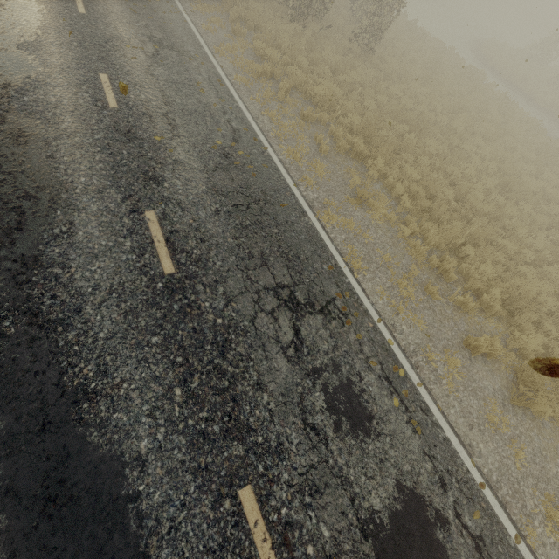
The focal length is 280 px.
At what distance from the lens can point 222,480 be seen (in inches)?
144

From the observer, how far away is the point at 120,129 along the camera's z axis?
653 centimetres

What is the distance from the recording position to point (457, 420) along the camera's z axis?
5.34 metres

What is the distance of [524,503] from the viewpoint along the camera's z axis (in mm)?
4910

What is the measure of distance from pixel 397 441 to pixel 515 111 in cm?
2152

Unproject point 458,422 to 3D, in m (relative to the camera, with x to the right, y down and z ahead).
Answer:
(3.40, 2.72, 5.32)

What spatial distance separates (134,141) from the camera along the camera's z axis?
6445 mm

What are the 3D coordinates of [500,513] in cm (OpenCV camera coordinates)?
(361, 381, 456)

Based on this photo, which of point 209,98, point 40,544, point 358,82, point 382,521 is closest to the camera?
point 40,544

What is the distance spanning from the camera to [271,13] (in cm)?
1381

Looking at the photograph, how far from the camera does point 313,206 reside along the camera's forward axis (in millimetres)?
7391

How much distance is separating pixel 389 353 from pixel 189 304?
3922 millimetres

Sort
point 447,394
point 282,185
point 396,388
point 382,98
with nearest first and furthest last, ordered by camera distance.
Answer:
1. point 396,388
2. point 447,394
3. point 282,185
4. point 382,98

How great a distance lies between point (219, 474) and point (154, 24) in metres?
13.4

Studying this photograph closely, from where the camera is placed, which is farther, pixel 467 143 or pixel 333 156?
pixel 467 143

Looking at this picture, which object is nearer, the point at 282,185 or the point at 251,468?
the point at 251,468

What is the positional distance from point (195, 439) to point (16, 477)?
197cm

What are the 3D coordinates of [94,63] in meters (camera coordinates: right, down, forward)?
(-5.01, -5.86, 7.58)

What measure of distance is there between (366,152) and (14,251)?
30.1 feet

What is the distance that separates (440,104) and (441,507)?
51.2ft

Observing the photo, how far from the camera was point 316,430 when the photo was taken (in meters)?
4.33

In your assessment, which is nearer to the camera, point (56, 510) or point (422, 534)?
point (56, 510)

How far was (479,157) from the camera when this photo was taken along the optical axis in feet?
39.7
